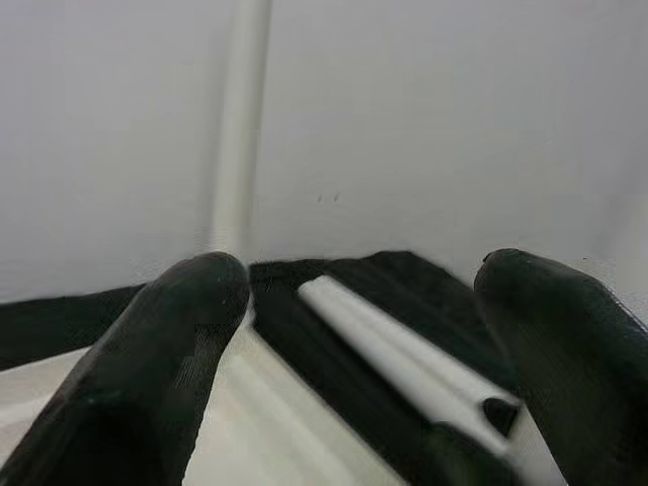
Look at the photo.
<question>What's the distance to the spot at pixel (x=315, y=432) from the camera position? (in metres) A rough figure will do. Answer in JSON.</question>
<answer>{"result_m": 0.34}</answer>
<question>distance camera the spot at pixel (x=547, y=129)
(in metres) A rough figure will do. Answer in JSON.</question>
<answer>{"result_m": 0.82}</answer>
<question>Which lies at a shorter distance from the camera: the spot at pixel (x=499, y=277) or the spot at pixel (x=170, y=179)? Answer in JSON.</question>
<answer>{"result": "spot at pixel (x=499, y=277)"}</answer>
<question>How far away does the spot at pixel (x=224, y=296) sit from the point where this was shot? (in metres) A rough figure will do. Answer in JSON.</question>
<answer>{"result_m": 0.08}</answer>
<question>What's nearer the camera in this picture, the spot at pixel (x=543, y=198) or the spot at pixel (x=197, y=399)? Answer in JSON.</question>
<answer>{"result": "spot at pixel (x=197, y=399)"}</answer>
